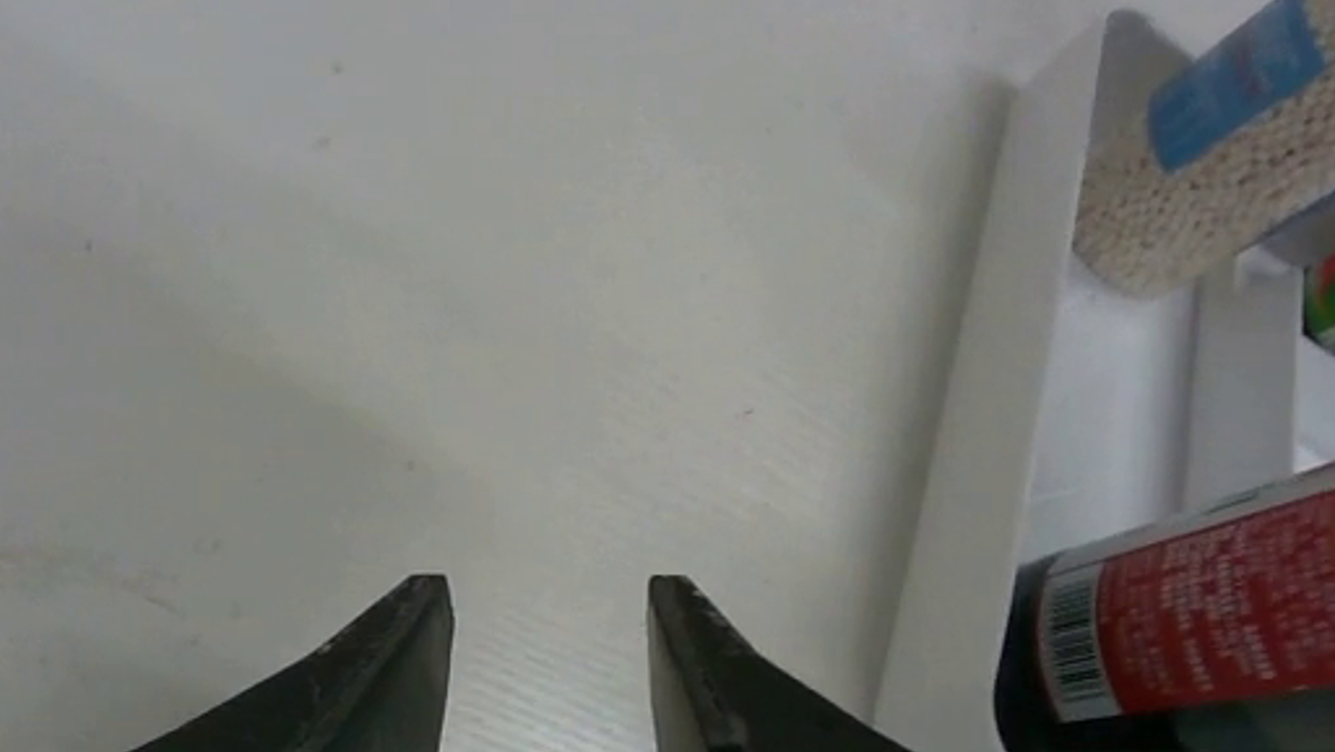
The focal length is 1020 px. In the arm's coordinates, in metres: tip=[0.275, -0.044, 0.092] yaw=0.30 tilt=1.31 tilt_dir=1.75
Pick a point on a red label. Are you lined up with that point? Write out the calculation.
Red label: at (1299, 594)
Going straight down, the gripper lands at: (408, 698)
Gap right in the image ≈ 0.144 m
Gap up in the image ≈ 0.011 m
Image right, in the arm's axes = (cos(yaw), sin(yaw)) = (cos(0.30), sin(0.30)) = (0.955, 0.296)
Image up, in the arm's axes = (-sin(yaw), cos(yaw)) = (-0.296, 0.955)
Move = gap right × image right + gap up × image up = 0.144 × (0.955, 0.296) + 0.011 × (-0.296, 0.955) = (0.134, 0.053) m
Target = tip + move = (0.275, -0.044) + (0.134, 0.053) = (0.409, 0.009) m
Length of the move = √(0.134² + 0.053²) = 0.144 m
Lined up (within 0.02 m)? 0.144 ≥ 0.02, so no
